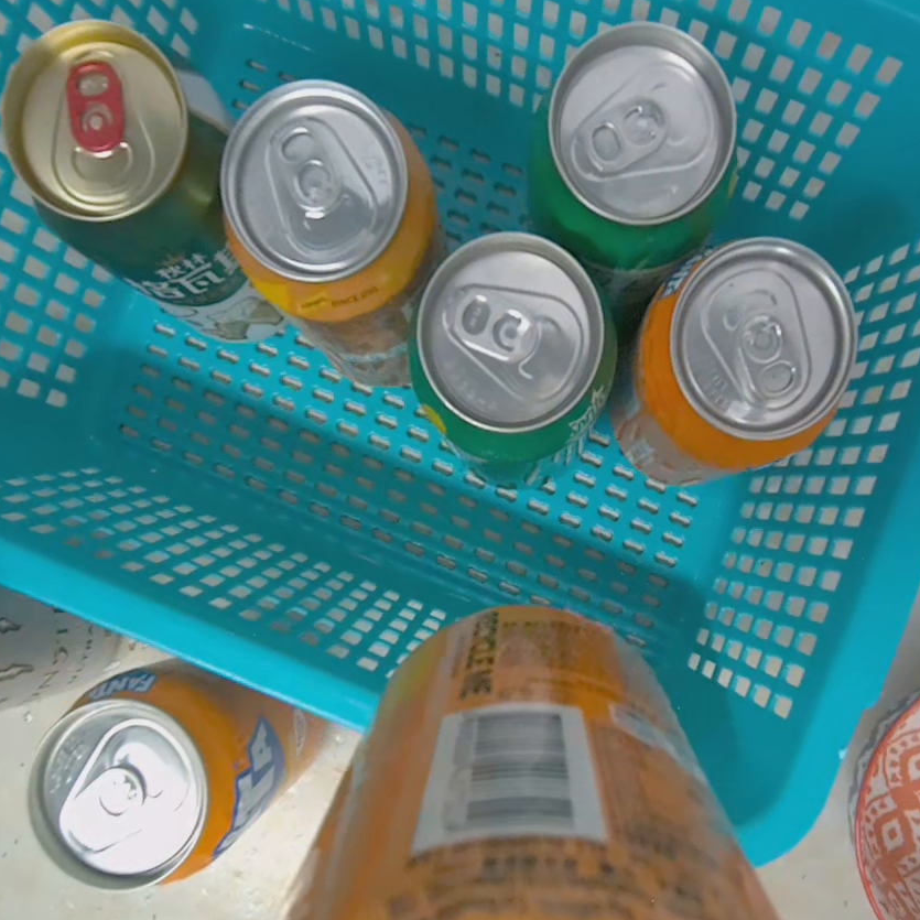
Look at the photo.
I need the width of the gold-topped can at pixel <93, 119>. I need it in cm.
5.5

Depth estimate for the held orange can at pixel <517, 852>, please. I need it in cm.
6.9

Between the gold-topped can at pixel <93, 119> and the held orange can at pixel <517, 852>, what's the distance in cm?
23.4

